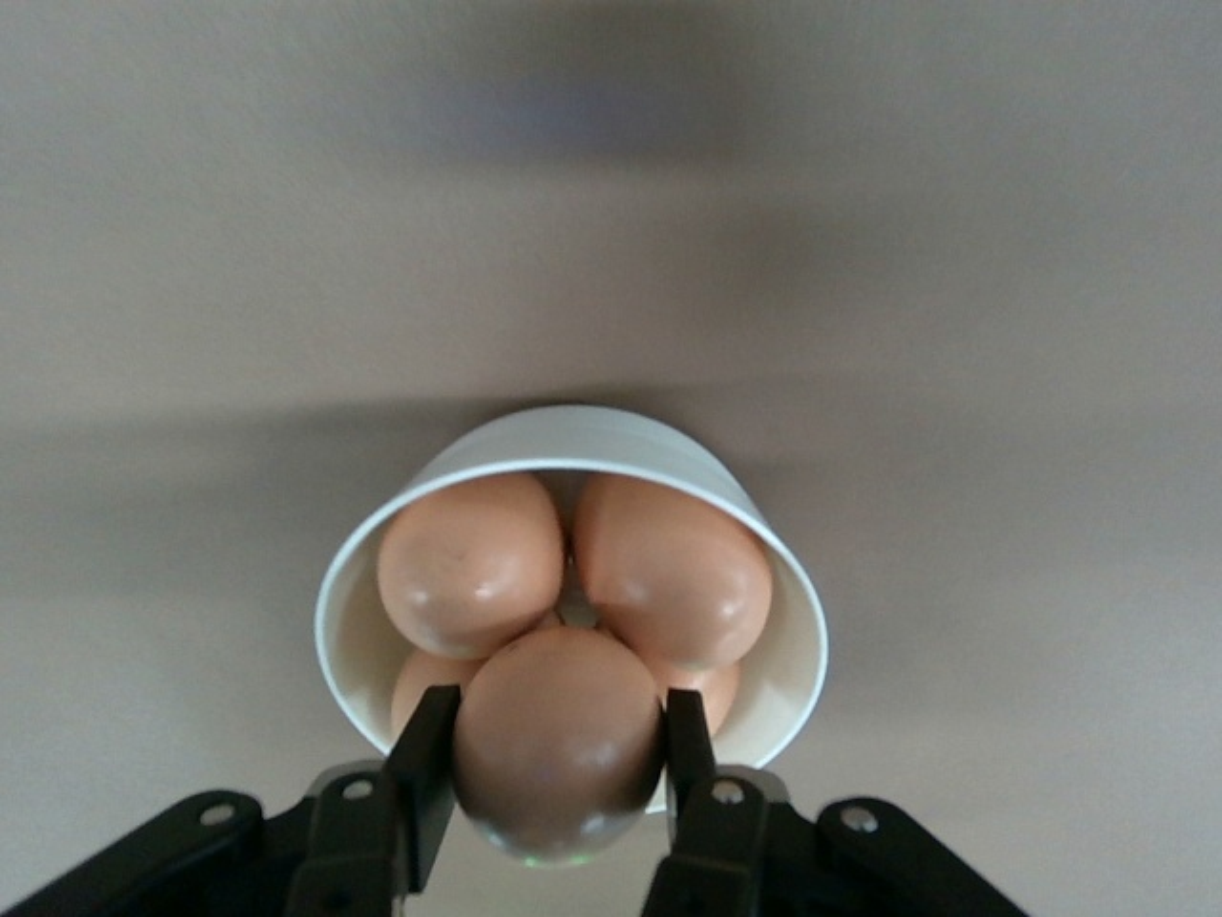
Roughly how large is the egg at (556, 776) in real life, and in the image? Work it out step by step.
Physical size ≈ 4.3 cm
Endpoints: (556, 627), (556, 860)
Size in pixels = 860 - 627 = 233 px
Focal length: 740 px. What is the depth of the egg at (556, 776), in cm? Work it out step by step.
Depth = focal length · physical size / size in pixels = 740 · 4.3 / 233 = 13.7 cm
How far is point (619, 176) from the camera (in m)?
0.164
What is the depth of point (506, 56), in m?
0.152
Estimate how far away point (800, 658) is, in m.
0.186
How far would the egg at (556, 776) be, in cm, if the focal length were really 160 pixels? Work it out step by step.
Depth = focal length · physical size / size in pixels = 160 · 4.3 / 233 = 3.0 cm
